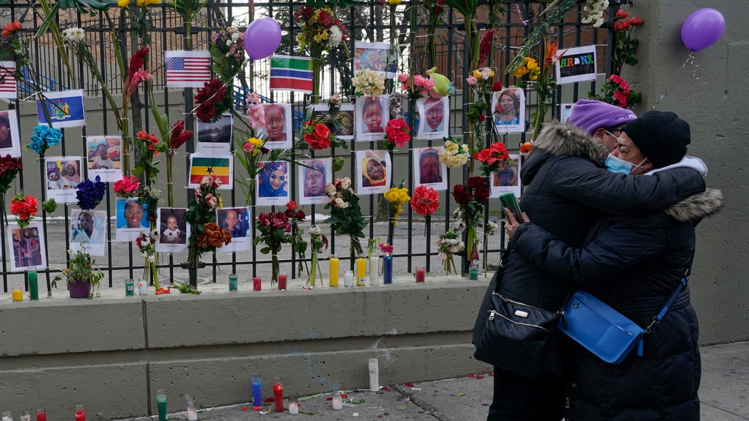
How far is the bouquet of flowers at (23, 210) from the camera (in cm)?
403.5
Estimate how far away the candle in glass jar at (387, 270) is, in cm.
452.7
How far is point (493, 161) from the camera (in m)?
4.582
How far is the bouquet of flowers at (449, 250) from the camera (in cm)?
465.6
